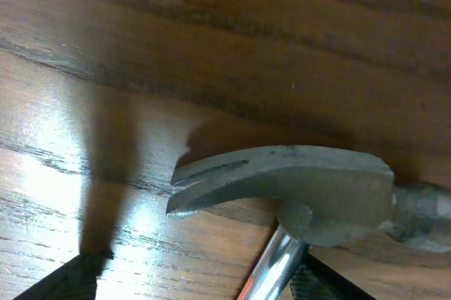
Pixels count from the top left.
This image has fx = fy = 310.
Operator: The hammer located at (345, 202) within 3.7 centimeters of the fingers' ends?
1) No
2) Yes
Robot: 1) No
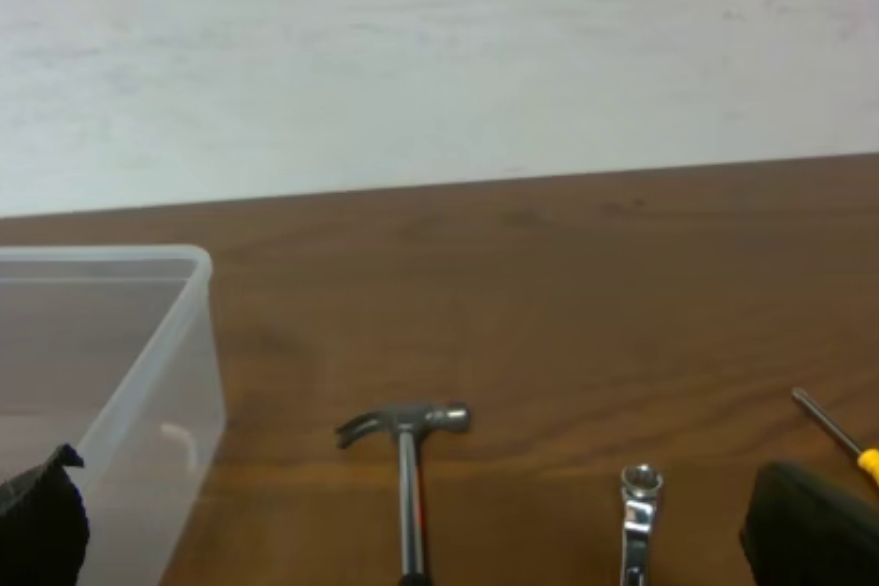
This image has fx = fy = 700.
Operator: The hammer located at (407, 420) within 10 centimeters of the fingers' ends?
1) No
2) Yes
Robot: 1) No
